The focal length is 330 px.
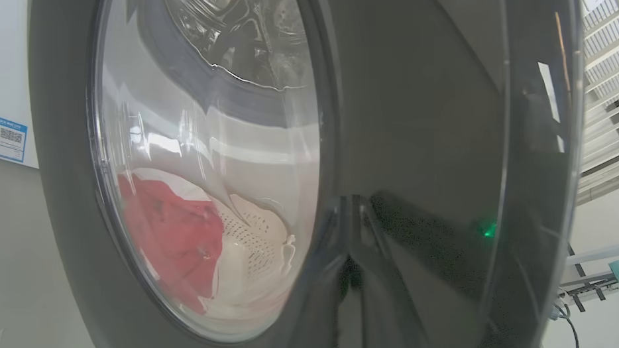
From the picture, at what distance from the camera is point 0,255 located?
21.94 inches

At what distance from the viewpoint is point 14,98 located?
453 millimetres

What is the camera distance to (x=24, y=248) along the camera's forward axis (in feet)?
1.90

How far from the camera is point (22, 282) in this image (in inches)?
21.88

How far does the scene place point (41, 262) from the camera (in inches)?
23.02

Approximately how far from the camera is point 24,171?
582 mm

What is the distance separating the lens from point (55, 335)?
21.43 inches

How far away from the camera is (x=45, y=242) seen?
23.79 inches
